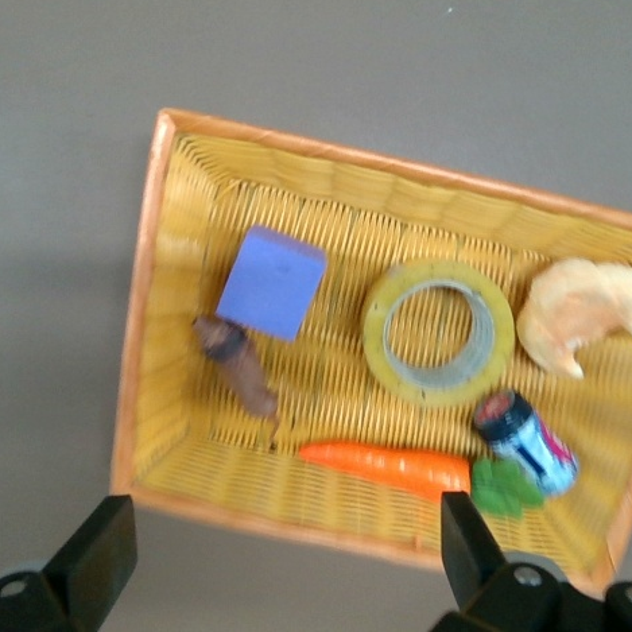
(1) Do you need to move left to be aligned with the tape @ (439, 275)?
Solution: Nope.
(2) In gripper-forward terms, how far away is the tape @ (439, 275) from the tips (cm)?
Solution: 22.6 centimeters.
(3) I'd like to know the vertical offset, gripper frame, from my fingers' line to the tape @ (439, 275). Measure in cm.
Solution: Up by 6.0 centimeters.
